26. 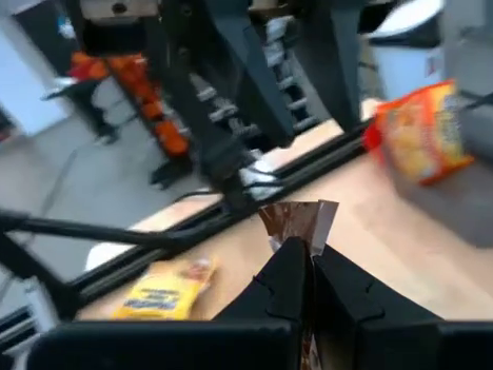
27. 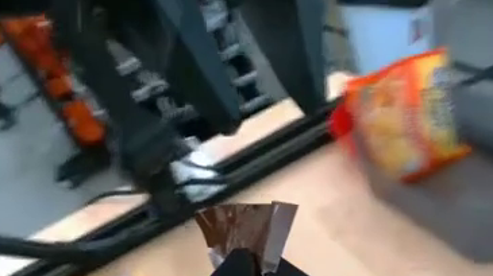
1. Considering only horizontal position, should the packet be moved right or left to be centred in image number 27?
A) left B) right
A
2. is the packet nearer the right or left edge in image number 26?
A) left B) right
B
